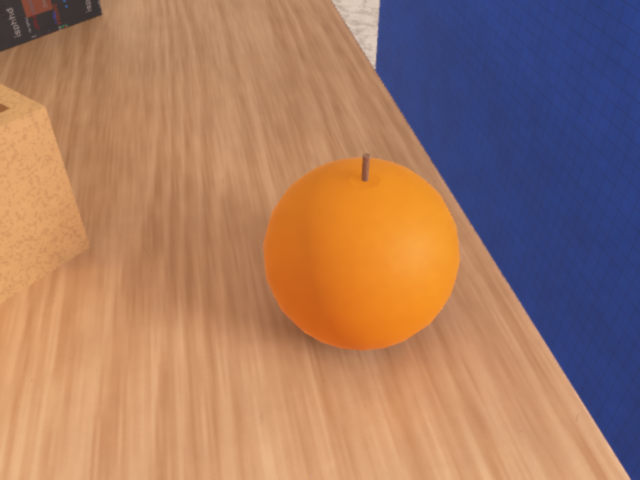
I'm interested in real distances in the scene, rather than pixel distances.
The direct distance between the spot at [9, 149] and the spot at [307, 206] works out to 5 inches.
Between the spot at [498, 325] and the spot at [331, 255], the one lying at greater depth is the spot at [498, 325].
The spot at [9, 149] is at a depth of 10 inches.
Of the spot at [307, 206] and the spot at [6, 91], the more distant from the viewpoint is the spot at [6, 91].
